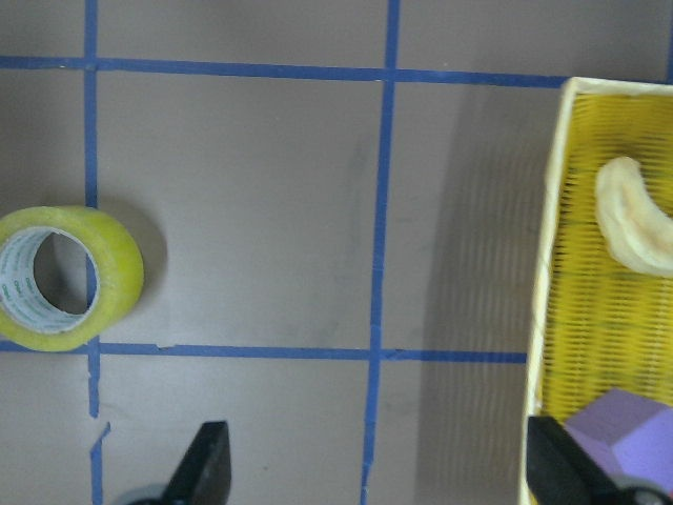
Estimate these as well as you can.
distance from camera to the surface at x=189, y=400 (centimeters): 43.0
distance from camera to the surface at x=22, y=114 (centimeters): 39.8
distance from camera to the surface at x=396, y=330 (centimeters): 42.6
